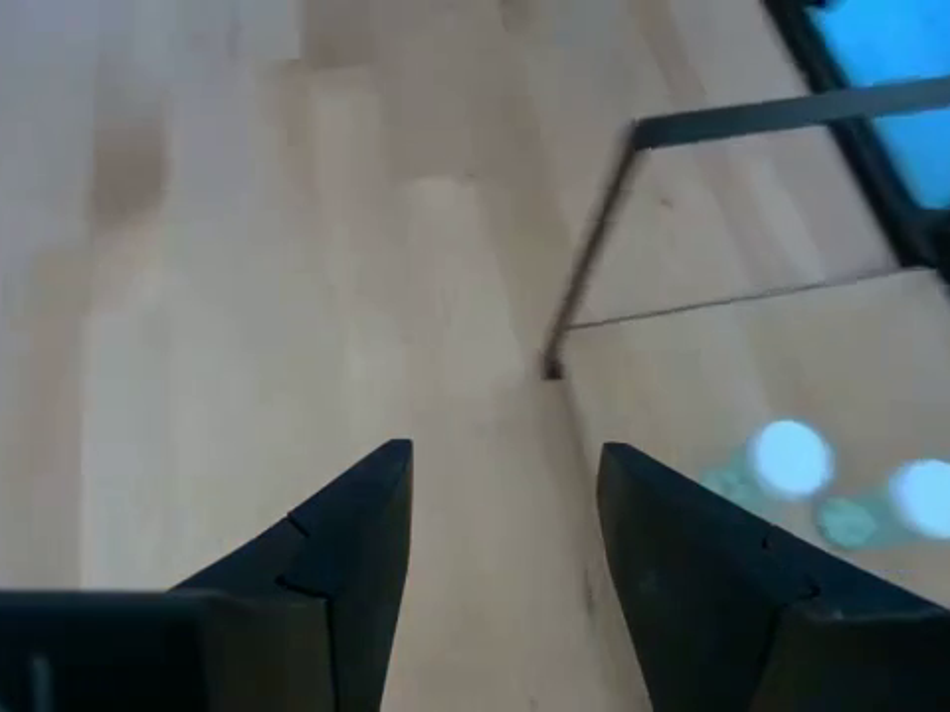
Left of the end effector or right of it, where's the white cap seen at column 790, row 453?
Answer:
right
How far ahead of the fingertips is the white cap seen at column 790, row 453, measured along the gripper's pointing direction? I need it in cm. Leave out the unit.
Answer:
10.3
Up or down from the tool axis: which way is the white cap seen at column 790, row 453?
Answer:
down
